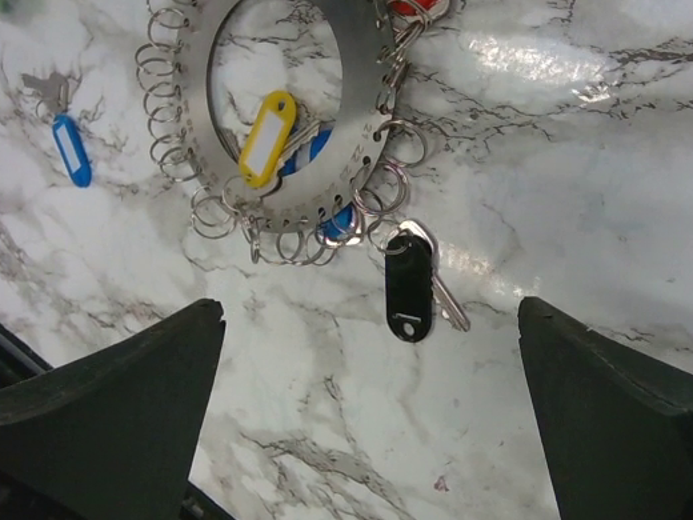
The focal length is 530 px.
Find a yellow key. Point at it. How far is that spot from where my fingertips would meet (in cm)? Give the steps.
Where the fingertips would meet: at (367, 309), depth ≈ 14.9 cm
Yellow key: at (276, 116), depth ≈ 24.2 cm
Forward = object depth - fingertip depth = 24.2 - 14.9 = 9.3 cm
Right of the fingertips ≈ -4.6 cm
Down from the fingertips ≈ -7.7 cm
Distance = √(forward² + right² + down²) = √(9.3² + (-4.6)² + (-7.7)²) = 12.9 cm
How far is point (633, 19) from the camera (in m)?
0.17
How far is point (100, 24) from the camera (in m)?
0.31
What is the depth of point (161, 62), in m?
0.29
